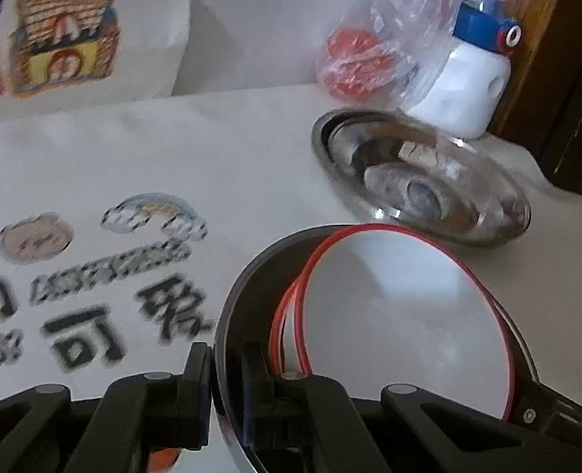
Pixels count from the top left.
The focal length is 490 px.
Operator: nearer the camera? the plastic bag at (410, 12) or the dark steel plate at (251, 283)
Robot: the dark steel plate
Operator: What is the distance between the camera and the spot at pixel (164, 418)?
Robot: roughly 0.096 m
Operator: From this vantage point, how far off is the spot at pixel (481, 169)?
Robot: roughly 0.389 m
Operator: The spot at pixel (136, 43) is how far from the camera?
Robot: roughly 0.347 m
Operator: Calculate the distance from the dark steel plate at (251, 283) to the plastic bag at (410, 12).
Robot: roughly 0.332 m
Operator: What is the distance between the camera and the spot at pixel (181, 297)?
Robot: roughly 0.244 m
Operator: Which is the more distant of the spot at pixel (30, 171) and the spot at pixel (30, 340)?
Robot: the spot at pixel (30, 171)
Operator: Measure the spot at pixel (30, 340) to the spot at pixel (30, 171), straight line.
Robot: roughly 0.131 m
